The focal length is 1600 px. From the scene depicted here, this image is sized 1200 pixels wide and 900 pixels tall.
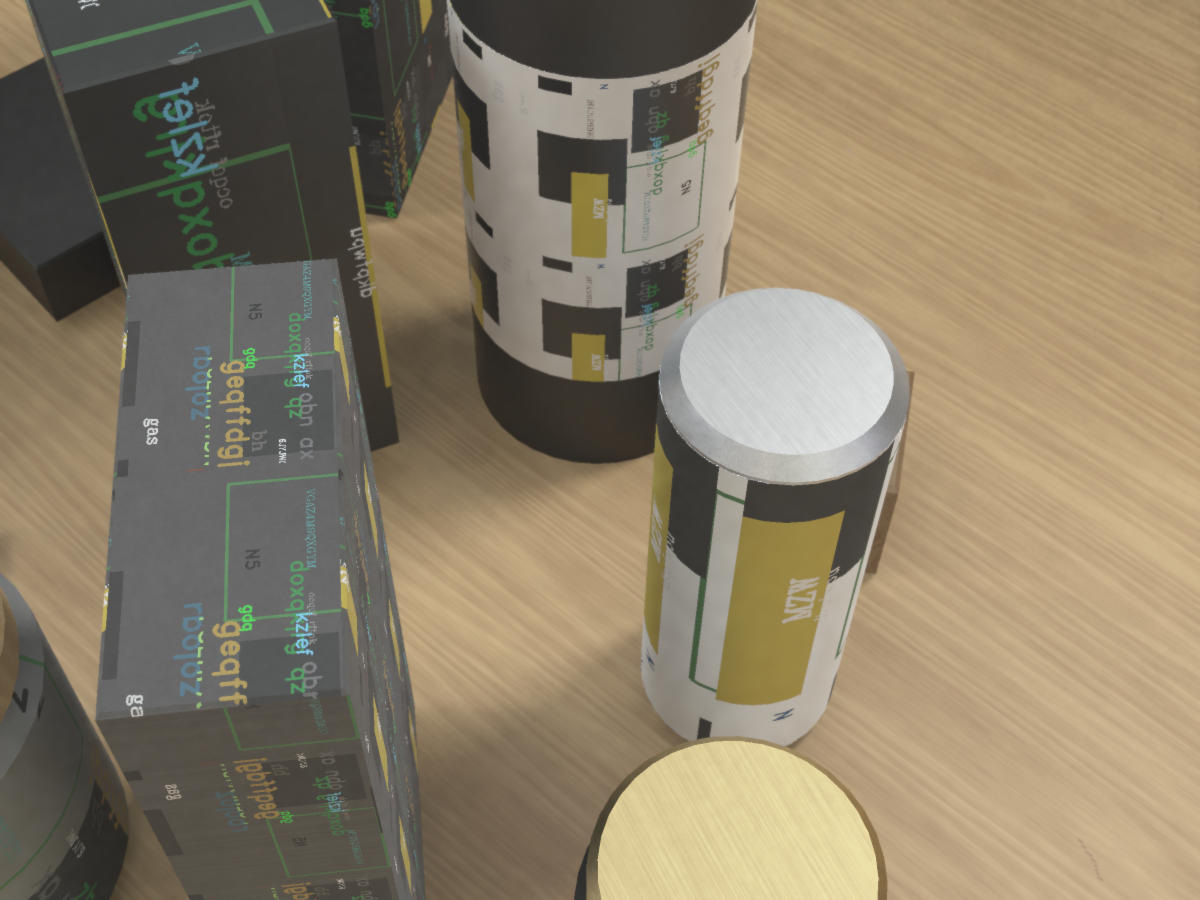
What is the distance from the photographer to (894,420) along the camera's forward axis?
1.090 ft

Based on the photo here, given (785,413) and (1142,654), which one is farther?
(1142,654)

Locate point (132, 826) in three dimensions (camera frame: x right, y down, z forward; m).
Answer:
(-0.121, 0.098, 0.416)

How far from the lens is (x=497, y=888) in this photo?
40.8 cm

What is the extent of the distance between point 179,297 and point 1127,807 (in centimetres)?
28.1

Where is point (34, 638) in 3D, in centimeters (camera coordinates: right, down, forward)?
(-12.3, 4.1, 34.9)

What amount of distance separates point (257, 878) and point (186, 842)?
21 mm

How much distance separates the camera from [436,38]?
1.830 ft

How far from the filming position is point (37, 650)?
1.138ft

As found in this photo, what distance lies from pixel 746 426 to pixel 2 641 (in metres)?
0.159

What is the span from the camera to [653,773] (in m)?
0.305

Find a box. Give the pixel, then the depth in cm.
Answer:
(221, 146), 37.5 cm

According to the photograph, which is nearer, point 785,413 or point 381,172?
point 785,413

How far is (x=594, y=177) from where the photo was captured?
0.391 m

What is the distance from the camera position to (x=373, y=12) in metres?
0.479

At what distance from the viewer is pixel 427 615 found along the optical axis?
0.455 meters

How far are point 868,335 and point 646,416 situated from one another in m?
0.138
